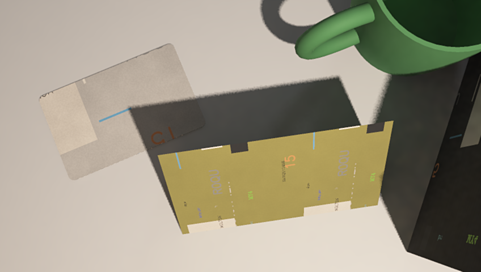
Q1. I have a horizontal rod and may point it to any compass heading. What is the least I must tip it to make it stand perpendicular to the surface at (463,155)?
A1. 0 degrees

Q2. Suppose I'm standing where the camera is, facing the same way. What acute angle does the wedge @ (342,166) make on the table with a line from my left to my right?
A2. 8 degrees

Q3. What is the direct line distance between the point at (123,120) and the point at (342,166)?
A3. 13.0 centimeters

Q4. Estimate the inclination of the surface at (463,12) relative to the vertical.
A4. 8 degrees

